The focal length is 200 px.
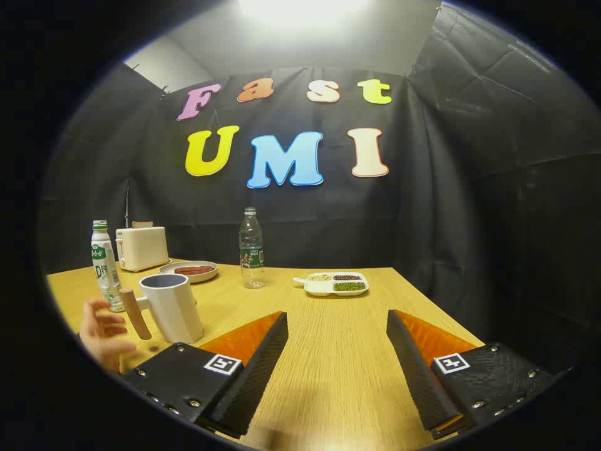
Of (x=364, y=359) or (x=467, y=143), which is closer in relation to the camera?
(x=364, y=359)

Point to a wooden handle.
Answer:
(134,314)

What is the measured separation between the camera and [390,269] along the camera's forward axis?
25.46 inches

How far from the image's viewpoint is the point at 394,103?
2.666 ft

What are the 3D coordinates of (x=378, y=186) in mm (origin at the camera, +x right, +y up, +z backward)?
(333, 197, -834)

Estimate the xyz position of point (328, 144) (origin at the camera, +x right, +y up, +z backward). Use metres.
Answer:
(0.115, 0.437, -0.889)

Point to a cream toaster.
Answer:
(143,248)

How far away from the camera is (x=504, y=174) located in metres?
0.362

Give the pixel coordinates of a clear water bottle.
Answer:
(252, 249)

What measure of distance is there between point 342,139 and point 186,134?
920 mm

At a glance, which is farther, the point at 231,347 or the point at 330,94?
the point at 330,94

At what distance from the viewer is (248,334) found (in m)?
0.110

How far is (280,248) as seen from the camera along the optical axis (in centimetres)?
89.4

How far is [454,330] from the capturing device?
200 millimetres

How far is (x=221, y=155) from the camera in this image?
0.952 m

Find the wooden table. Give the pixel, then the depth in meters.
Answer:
(336, 363), 0.187 meters

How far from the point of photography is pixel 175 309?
0.223 meters

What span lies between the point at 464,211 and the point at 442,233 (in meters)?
0.137

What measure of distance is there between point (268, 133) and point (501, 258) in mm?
1151

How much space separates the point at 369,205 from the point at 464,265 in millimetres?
489

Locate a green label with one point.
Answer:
(102, 269)

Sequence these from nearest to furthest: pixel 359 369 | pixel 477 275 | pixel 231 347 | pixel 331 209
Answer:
pixel 231 347, pixel 359 369, pixel 477 275, pixel 331 209
